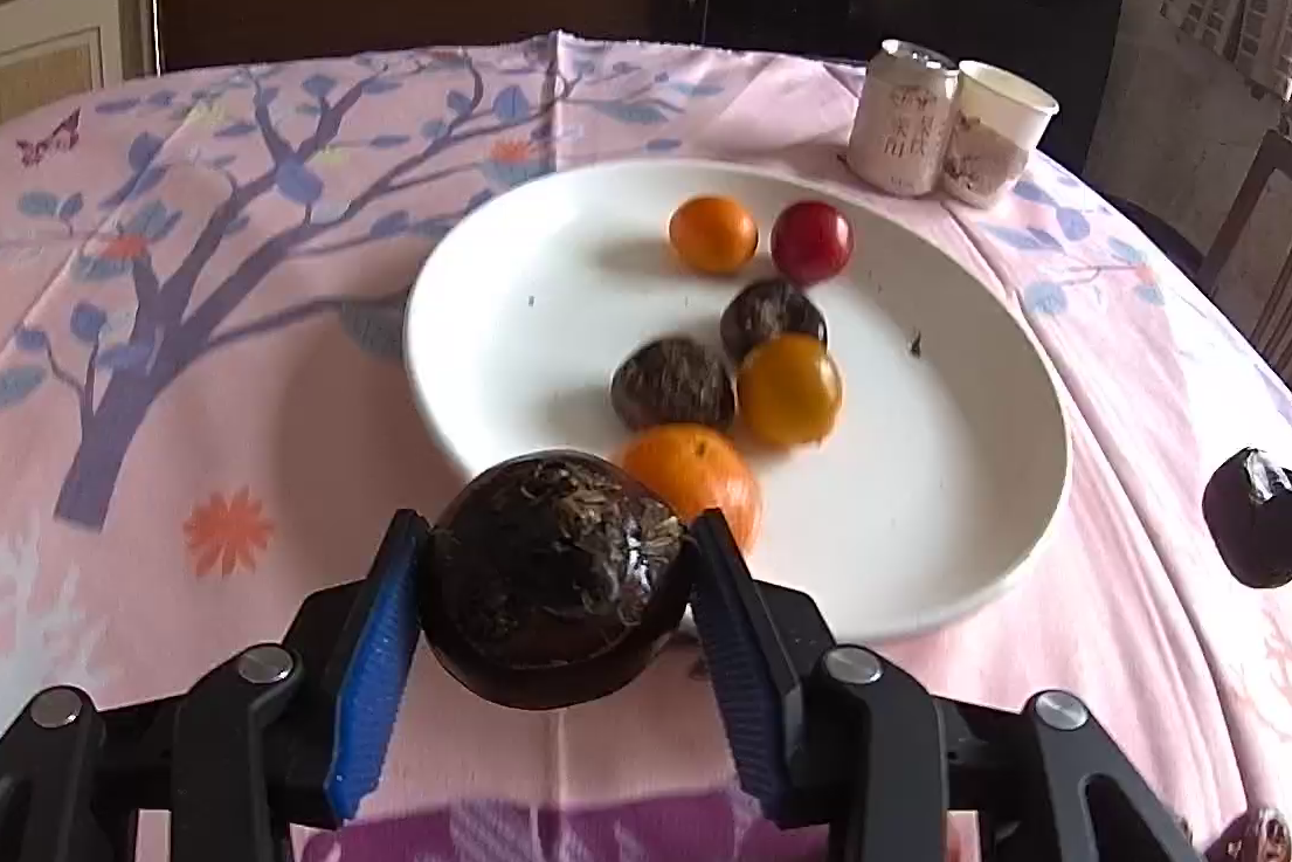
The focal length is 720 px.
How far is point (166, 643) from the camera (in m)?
0.18
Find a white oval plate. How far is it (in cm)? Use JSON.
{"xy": [932, 492], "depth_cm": 23.2}
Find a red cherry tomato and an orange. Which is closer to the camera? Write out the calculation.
Red cherry tomato: at (809, 245), depth ≈ 30.6 cm
Orange: at (692, 467), depth ≈ 18.3 cm
Comparison: 18.3 < 30.6
Answer: orange
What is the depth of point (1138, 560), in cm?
21.1
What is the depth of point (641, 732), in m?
0.17
